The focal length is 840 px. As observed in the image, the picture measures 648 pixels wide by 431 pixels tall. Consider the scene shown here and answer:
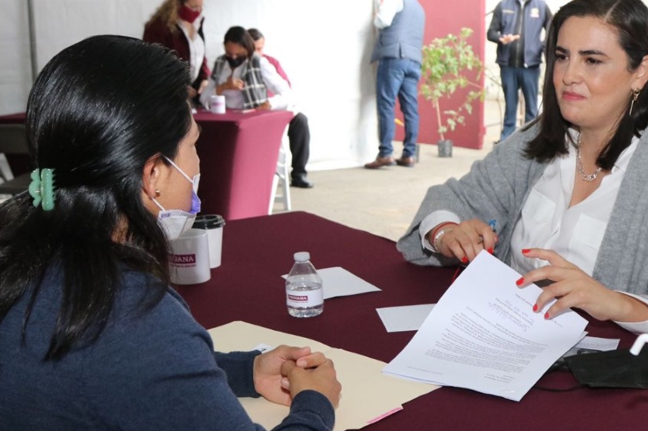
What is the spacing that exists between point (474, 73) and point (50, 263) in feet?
26.7

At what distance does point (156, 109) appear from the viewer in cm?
93

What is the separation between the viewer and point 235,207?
471cm

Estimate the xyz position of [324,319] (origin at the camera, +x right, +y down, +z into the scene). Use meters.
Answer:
(0.00, 0.18, 1.46)

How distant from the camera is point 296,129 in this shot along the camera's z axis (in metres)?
7.03

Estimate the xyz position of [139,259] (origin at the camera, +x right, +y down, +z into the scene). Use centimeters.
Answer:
(-19, 5, 90)

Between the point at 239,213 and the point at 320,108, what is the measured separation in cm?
304

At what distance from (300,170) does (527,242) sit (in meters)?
5.26

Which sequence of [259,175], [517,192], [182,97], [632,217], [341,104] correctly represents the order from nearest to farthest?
[182,97]
[632,217]
[517,192]
[259,175]
[341,104]

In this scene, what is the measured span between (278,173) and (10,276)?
16.2ft

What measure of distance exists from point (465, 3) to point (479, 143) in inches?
56.9

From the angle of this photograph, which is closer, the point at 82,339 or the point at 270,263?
the point at 82,339

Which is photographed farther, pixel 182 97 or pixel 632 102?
pixel 632 102

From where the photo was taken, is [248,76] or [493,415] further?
[248,76]

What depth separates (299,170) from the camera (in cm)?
704

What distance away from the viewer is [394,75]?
750 centimetres

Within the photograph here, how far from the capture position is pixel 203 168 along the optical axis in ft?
15.1

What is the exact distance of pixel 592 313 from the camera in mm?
1320

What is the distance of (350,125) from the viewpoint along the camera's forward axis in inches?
308

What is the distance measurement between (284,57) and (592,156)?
578cm

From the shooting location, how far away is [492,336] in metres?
1.29

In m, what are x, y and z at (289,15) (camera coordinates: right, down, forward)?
(-0.30, -1.72, 7.32)

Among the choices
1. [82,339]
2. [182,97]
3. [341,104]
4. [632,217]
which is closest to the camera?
[82,339]
